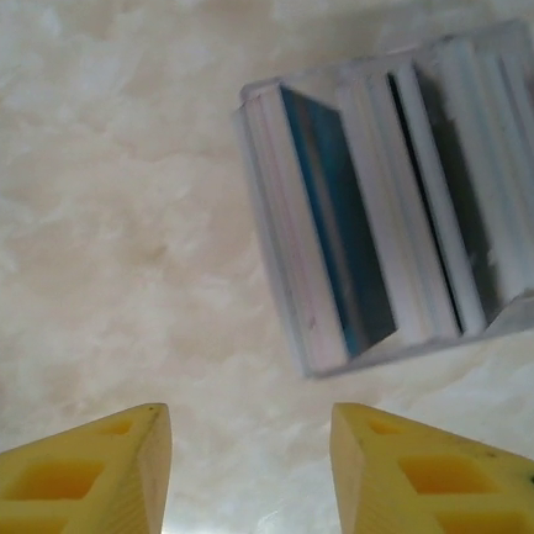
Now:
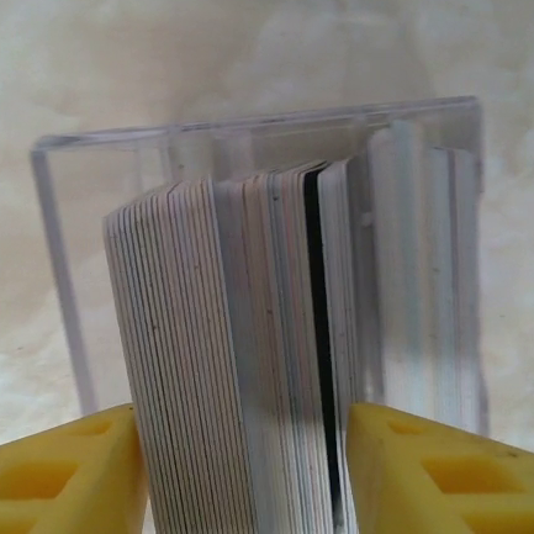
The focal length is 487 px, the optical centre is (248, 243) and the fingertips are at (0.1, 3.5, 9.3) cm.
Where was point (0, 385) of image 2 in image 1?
[226, 300]
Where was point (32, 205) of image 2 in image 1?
[239, 178]
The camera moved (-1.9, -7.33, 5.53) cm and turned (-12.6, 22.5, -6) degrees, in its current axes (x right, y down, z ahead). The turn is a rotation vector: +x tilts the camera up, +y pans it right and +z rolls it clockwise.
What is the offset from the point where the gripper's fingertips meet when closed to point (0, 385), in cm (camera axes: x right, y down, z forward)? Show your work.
Match in image 1: (226, 300)
Lens distortion: small
Corrected for the turn = (226, 300) rotated by (12.6, -22.5, 6) degrees = (19, 178)
Disparity in y = 178 - 385 = -207 px
Pixels from centre = 178 - 243 = -65 px
Depth = (focal length · move down - pixels from centre · move ahead) / disparity = (487 · (-7.33) - (-65) · 5.53) / (-207) = (-3569.71 - (-359.45)) / (-207) = -3210.26 / (-207) = 15.5 cm
Right of the camera = (x - centre x) · depth / focal length = (0 - 248) · 15.5 / 487 = -7.9 cm
Down from the camera = (y - centre y) · depth / focal length = (385 - 243) · 15.5 / 487 = 4.5 cm
From the fingertips = (right, down, depth) - fingertips = (-7.9, 4.5, 15.5) - (0.1, 3.5, 9.3) = (-8.0, 1.0, 6.2) cm
Between the fingers? no
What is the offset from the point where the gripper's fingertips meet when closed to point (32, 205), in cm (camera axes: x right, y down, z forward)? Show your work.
Match in image 1: (239, 178)
Lens distortion: small
Corrected for the turn = (239, 178) rotated by (12.6, -22.5, 6) degrees = (43, 39)
Disparity in y = 39 - 205 = -166 px
Pixels from centre = 39 - 243 = -204 px
Depth = (focal length · move down - pixels from centre · move ahead) / disparity = (487 · (-7.33) - (-204) · 5.53) / (-166) = (-3569.71 - (-1128.12)) / (-166) = -2441.59 / (-166) = 14.7 cm
Right of the camera = (x - centre x) · depth / focal length = (32 - 248) · 14.7 / 487 = -6.5 cm
Down from the camera = (y - centre y) · depth / focal length = (205 - 243) · 14.7 / 487 = -1.1 cm
From the fingertips = (right, down, depth) - fingertips = (-6.5, -1.1, 14.7) - (0.1, 3.5, 9.3) = (-6.6, -4.6, 5.4) cm
Between the fingers? no
